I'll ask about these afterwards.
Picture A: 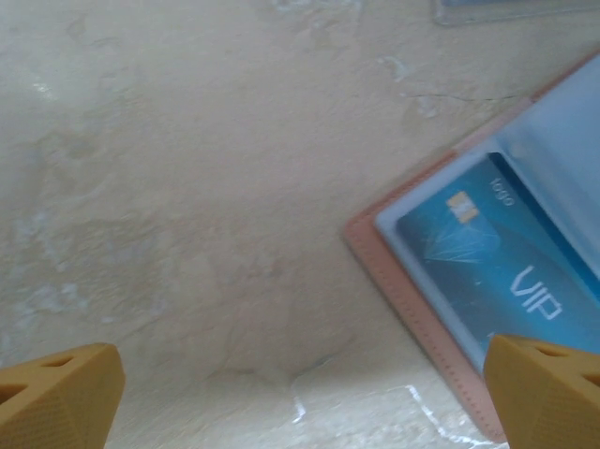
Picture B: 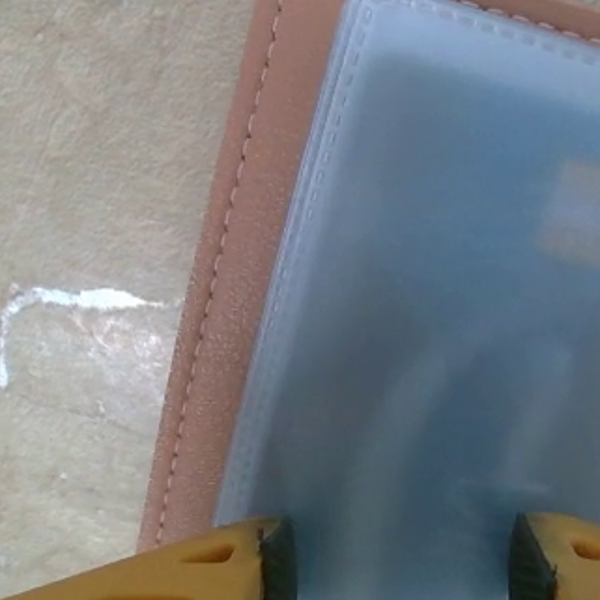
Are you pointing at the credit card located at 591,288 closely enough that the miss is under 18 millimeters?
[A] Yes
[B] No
[B] No
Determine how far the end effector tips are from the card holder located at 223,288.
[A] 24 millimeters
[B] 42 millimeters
[B] 42 millimeters
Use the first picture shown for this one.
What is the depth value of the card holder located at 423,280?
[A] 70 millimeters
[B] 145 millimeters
[B] 145 millimeters
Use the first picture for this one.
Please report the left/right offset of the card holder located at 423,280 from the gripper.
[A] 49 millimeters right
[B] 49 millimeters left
[A] 49 millimeters right
